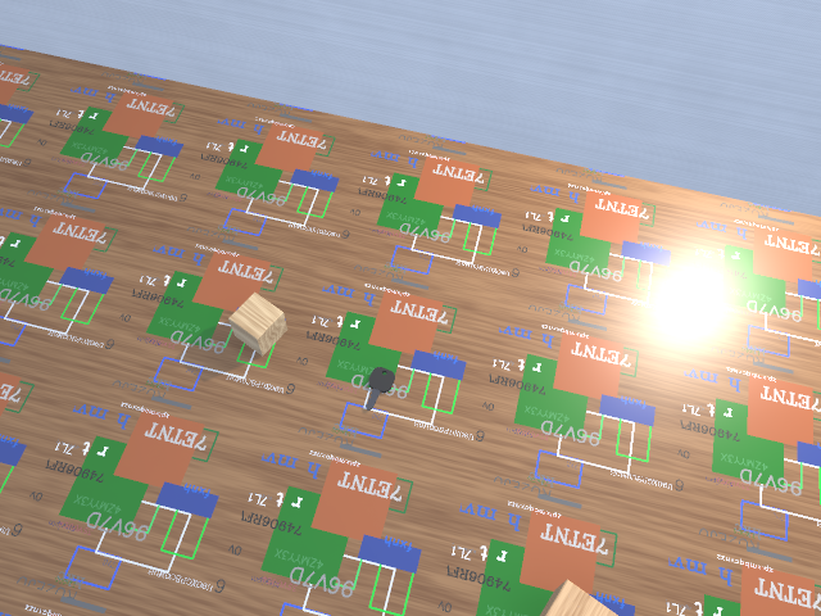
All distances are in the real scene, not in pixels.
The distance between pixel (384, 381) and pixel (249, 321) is 12.2 centimeters.
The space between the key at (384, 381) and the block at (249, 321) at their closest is 8.4 centimeters.
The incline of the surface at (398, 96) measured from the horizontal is 90°.
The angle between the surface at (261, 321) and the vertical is 89°.
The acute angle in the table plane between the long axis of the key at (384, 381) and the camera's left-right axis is 68°.
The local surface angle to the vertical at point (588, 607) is 90°.
